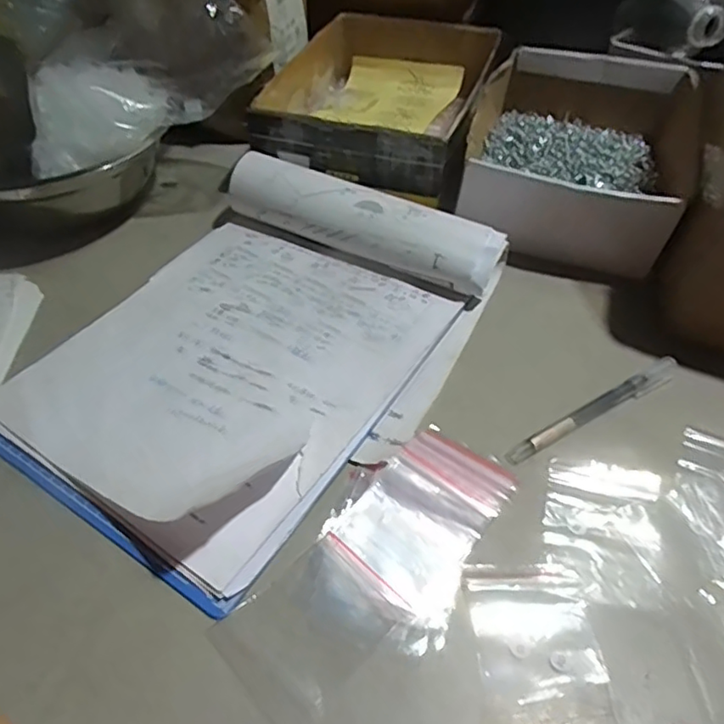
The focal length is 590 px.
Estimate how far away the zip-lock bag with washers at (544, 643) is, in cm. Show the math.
Endpoints: (552, 565), (553, 718)
True size ≈ 7.5 cm
Size in the image = √((553 - 552)² + (718 - 565)²) = 153 px
Distance from the camera = focal length × true size / size in the image = 590 × 7.5 / 153 = 28.9 cm
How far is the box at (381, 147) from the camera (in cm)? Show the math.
Endpoints: (251, 103), (464, 163)
True size ≈ 21.7 cm
Size in the image = √((464 - 251)² + (163 - 103)²) = 221 px
Distance from the camera = focal length × true size / size in the image = 590 × 21.7 / 221 = 57.9 cm
